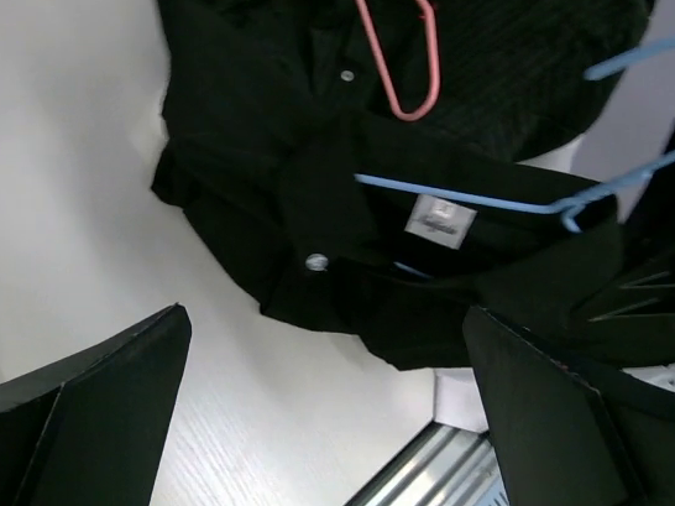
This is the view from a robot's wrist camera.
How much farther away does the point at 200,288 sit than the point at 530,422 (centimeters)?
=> roughly 40.4 centimetres
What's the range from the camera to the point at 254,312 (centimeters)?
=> roughly 52.4 centimetres
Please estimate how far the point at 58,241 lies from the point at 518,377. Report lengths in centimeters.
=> roughly 47.6 centimetres
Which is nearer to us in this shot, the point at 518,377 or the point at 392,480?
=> the point at 518,377
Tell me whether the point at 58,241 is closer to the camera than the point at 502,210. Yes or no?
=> no
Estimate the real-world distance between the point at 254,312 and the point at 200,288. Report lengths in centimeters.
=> roughly 6.2 centimetres
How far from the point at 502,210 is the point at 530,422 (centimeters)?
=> roughly 17.9 centimetres
